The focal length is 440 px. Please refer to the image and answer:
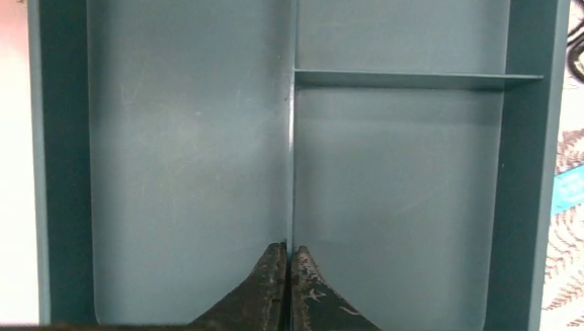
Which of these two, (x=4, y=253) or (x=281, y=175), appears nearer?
(x=281, y=175)

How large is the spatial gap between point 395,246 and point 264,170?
0.06m

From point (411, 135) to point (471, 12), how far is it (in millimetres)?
46

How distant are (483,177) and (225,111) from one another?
9.5 centimetres

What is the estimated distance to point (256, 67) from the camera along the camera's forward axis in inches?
6.16

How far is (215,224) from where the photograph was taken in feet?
0.52

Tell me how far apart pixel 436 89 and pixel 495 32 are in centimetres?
2.8

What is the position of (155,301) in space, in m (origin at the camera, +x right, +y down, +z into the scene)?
(-0.050, 0.050, 0.157)

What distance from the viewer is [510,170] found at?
0.478 feet

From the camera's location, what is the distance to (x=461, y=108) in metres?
0.15

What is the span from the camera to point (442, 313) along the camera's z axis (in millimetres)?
156

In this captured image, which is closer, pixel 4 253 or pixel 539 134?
pixel 539 134

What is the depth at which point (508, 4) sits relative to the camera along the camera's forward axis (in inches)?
6.00

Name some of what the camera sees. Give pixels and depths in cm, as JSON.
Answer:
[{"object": "teal tray", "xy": [56, 156], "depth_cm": 13.9}]

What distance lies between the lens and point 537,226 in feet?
0.43

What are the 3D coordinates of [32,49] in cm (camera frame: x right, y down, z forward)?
(-7.8, -3.5, 13.4)

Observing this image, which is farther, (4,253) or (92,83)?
(4,253)

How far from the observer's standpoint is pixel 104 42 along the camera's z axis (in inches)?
6.19
